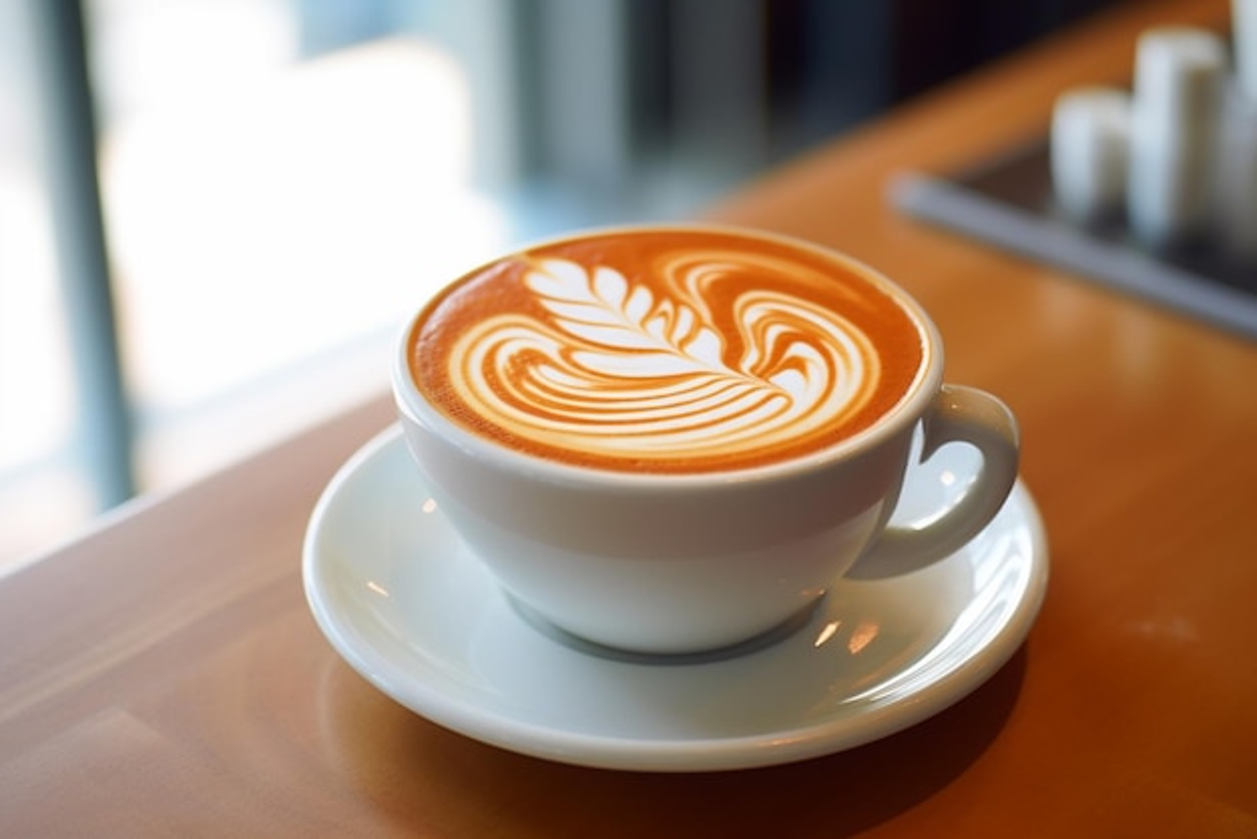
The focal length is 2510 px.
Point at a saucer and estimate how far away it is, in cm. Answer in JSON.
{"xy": [653, 705], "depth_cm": 52.0}
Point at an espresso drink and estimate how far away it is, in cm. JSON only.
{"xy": [665, 350], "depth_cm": 54.8}
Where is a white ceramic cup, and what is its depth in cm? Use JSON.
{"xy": [707, 518], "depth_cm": 49.7}
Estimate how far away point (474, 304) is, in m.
0.564
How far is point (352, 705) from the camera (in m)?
0.542
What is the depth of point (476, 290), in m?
0.570
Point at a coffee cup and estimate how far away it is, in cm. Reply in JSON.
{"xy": [687, 430], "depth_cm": 51.5}
